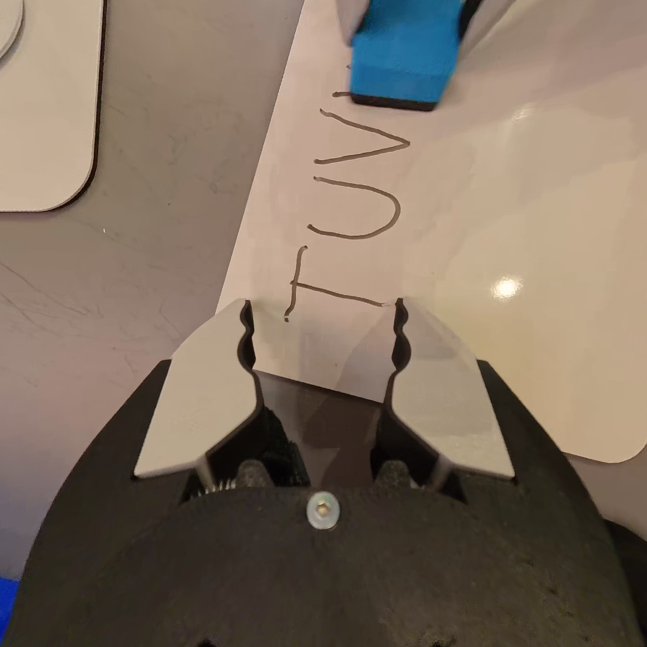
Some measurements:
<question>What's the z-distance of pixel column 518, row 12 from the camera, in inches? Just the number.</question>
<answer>6.1</answer>
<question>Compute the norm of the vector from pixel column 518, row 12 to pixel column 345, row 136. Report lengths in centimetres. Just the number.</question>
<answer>12.2</answer>
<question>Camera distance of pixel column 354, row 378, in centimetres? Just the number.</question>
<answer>14.2</answer>
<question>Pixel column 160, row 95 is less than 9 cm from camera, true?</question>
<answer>No</answer>
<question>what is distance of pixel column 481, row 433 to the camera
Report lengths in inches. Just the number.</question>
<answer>2.6</answer>
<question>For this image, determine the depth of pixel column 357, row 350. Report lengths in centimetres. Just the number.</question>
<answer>14.3</answer>
